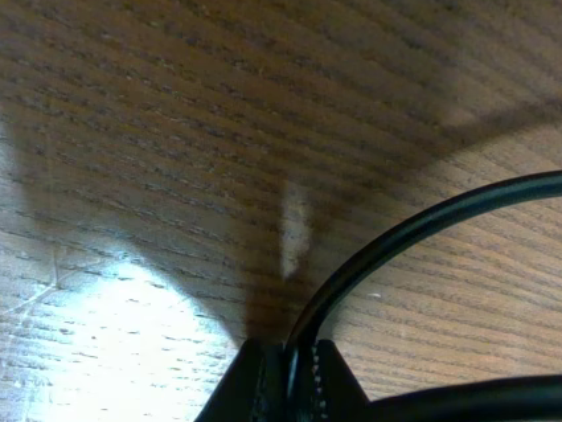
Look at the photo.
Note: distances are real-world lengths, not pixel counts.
Checking: how far is the spot at [201, 191] from the spot at [549, 148]?
Answer: roughly 6.7 centimeters
Of the spot at [283, 86] and the spot at [515, 214], which sits deeper in the scene?
Answer: the spot at [515, 214]
How far does the camera sit from the spot at [11, 233]?
Answer: roughly 7.1 centimeters
How far away from the viewer does the spot at [201, 191] sit?
Answer: roughly 7.3 centimeters
How far does the spot at [11, 233] sit from the spot at [128, 148]?
Answer: roughly 2.5 centimeters
Say how far the spot at [515, 214] is from the spot at [267, 158].
Answer: roughly 5.6 centimeters
